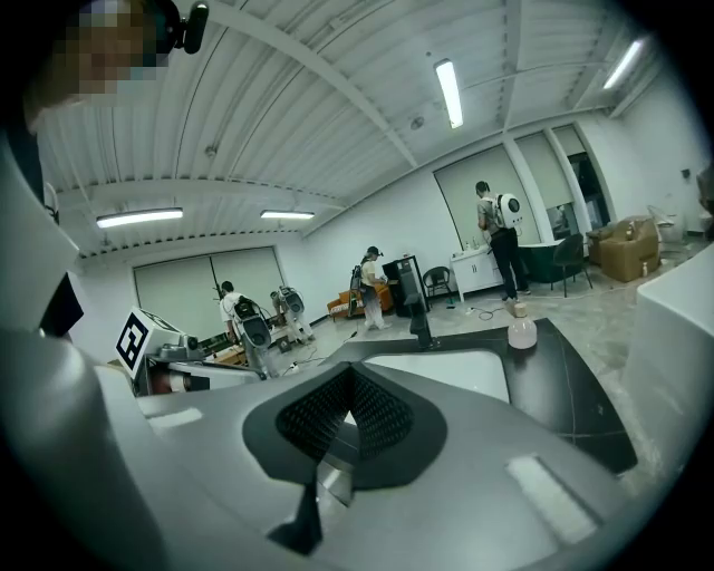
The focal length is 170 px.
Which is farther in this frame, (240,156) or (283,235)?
(283,235)

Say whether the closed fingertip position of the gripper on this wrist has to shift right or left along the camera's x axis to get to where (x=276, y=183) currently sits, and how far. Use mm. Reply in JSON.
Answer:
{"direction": "left", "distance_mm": 1267}

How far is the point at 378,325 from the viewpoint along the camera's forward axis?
2.781 meters

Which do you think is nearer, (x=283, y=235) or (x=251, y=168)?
(x=251, y=168)

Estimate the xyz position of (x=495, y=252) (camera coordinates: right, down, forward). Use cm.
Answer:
(189.6, -39.3, 189.1)

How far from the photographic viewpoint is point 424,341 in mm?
516

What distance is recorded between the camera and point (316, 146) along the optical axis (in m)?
1.863

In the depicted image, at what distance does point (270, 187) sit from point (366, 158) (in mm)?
1655

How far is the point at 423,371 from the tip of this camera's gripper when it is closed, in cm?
43.4

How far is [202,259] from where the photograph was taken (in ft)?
9.555

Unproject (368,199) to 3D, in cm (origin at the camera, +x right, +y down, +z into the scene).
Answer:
(29.6, -191.5, 368.2)

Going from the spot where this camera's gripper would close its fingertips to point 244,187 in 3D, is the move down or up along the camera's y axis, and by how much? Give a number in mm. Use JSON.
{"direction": "up", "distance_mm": 1409}

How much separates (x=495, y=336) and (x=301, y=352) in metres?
3.033

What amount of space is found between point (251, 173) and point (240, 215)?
1.228 meters

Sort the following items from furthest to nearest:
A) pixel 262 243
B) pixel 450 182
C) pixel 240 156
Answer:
pixel 262 243
pixel 450 182
pixel 240 156

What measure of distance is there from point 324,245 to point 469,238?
11.757ft

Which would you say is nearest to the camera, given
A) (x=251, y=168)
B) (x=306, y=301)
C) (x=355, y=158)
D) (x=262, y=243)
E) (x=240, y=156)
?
(x=240, y=156)

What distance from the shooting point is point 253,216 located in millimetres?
3055

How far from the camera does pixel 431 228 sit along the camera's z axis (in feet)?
10.293

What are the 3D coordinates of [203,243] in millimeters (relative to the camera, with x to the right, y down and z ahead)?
(-3266, -813, 2855)

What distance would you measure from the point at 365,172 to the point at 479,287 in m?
2.909

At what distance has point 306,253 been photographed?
197.21 inches

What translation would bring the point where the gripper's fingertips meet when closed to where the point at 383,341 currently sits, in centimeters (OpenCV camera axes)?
(12.1, 20.0, 57.4)

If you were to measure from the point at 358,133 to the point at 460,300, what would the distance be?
3062 mm

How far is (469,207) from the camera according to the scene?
272.7 centimetres

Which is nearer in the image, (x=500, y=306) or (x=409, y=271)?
(x=500, y=306)

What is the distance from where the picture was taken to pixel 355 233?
159.80 inches
